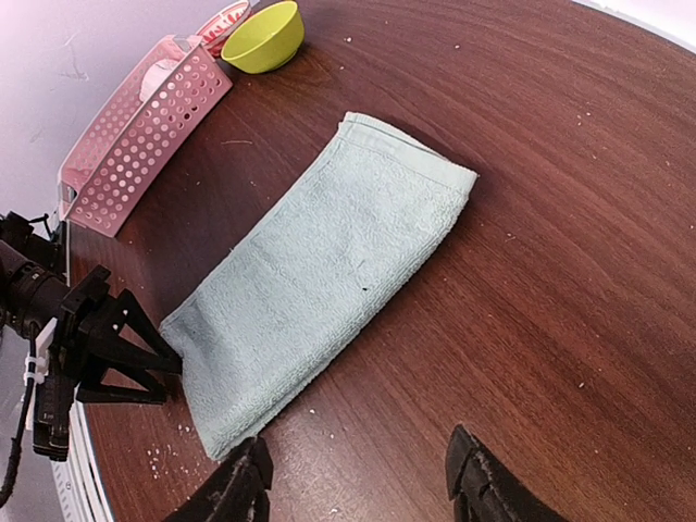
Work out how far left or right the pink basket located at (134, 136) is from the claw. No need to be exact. 11 in left
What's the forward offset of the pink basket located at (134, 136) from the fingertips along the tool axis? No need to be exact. around 14 in
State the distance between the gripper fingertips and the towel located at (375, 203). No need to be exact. around 7 in
